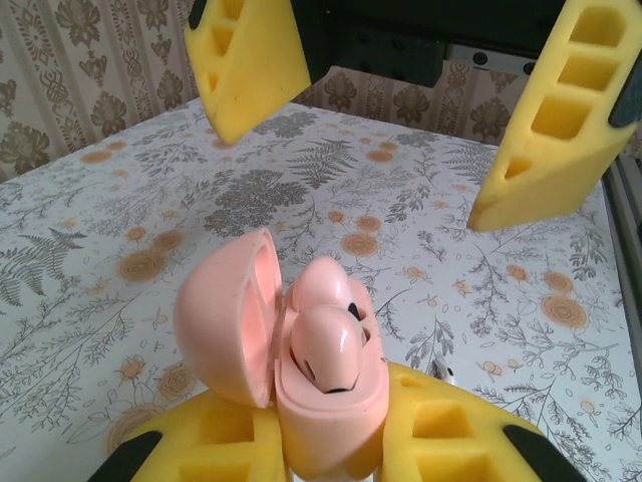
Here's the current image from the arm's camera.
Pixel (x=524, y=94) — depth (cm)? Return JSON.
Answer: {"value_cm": 9.5}
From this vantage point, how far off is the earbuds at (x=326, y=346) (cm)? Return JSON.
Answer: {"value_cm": 6.5}
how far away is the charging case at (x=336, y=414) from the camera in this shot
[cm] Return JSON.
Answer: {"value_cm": 6.1}
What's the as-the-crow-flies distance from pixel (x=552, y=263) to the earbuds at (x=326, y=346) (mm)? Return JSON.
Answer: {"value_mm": 418}
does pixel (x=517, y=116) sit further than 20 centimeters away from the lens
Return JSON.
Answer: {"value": false}
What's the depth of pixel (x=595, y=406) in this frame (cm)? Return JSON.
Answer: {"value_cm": 28.2}
